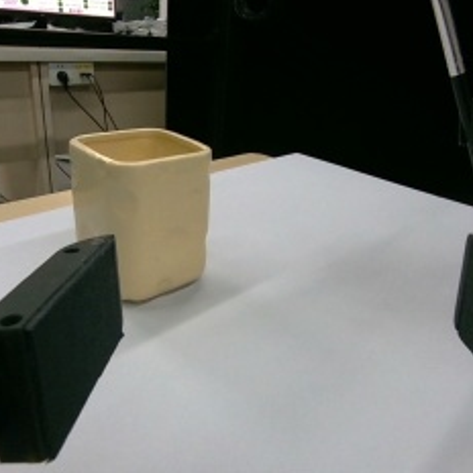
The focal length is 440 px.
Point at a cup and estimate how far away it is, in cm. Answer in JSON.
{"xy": [141, 166], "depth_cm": 27.9}
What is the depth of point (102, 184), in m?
0.289
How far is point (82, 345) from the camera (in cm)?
7.9
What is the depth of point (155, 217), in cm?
30.0
